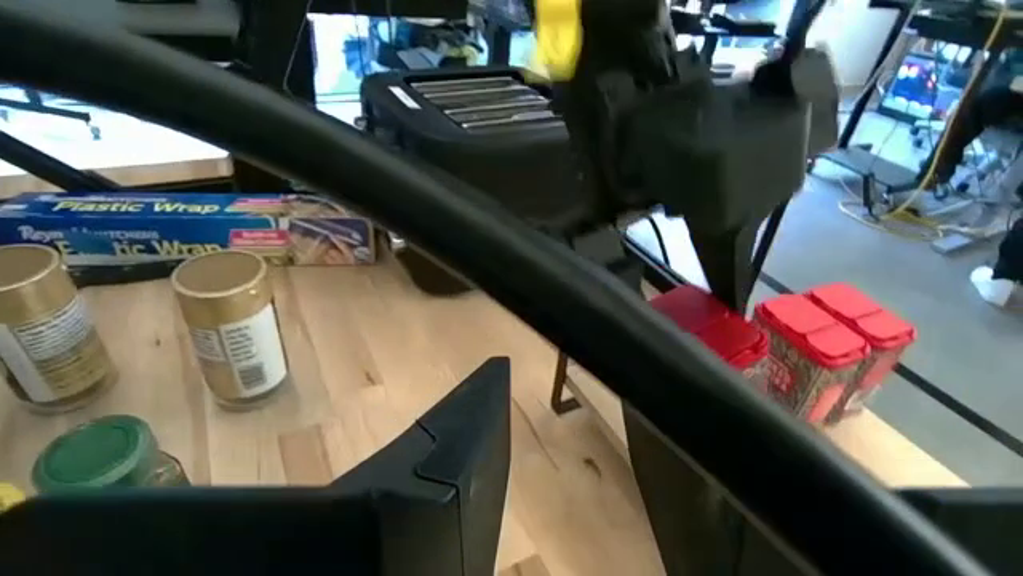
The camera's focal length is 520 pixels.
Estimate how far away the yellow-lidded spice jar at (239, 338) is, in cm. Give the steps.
True size ≈ 11.5 cm
Edges: (212, 253), (260, 401)
Size in pixels = √((260 - 212)² + (401 - 253)²) = 156 px
Distance from the camera = focal length × true size / size in pixels = 520 × 11.5 / 156 = 38.3 cm
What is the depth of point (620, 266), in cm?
23.9
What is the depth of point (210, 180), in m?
0.674
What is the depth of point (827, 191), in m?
3.084
